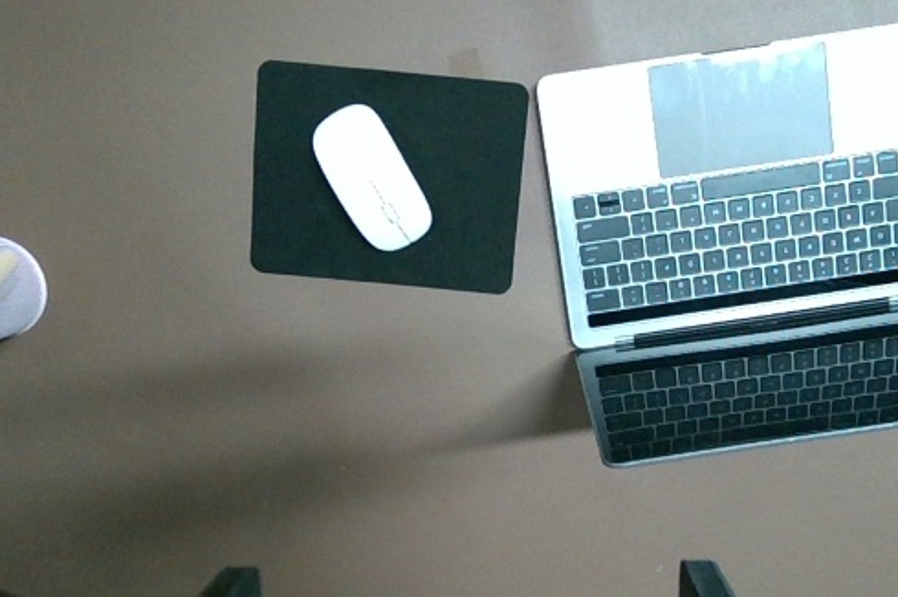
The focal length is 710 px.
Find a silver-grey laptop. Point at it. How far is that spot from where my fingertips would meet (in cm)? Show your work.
Where the fingertips would meet: pixel (474, 580), depth ~ 16.4 cm
Silver-grey laptop: pixel (752, 184), depth ~ 54.3 cm
Forward = object depth - fingertip depth = 54.3 - 16.4 = 37.9 cm
Right of the fingertips ~ 18.9 cm
Down from the fingertips ~ -16.0 cm
Distance = sqrt(forward**2 + right**2 + down**2) = sqrt(37.9**2 + 18.9**2 + (-16.0)**2) = 45.3 cm
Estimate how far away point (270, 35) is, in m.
0.53
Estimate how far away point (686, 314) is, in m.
0.56
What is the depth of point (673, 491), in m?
0.59
